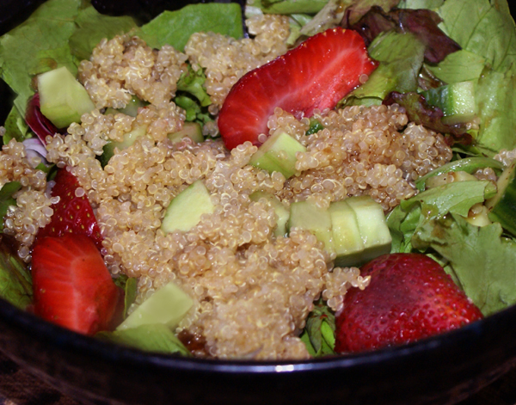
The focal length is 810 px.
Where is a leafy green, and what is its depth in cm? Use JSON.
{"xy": [433, 209], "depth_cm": 18.1}
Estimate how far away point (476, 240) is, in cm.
17.4
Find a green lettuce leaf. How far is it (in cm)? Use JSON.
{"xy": [192, 24], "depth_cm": 22.1}
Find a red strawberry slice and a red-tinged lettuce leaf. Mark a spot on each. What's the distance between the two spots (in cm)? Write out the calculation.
Red strawberry slice: pixel (296, 84), depth ≈ 20.0 cm
Red-tinged lettuce leaf: pixel (408, 25), depth ≈ 20.7 cm
Difference in the image plane ≈ 3.3 cm
Depth difference = 20.7 - 20.0 = 0.7 cm
Distance = √(difference in the image plane² + depth difference²) = √(3.3² + 0.7²) = 3.4 cm
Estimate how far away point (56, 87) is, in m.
0.196
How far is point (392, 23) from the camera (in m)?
0.209
